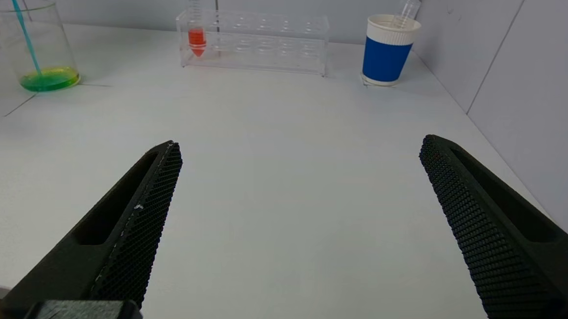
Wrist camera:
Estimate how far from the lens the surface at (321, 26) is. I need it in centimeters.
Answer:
Around 62.6 cm
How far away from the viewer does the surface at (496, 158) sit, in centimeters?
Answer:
Around 37.4 cm
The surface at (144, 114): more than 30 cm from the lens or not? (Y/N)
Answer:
Y
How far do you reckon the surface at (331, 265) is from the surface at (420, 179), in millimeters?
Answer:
Around 151 mm
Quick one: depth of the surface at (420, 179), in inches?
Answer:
Around 13.1 in
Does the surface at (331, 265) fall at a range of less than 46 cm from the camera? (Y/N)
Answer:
Y
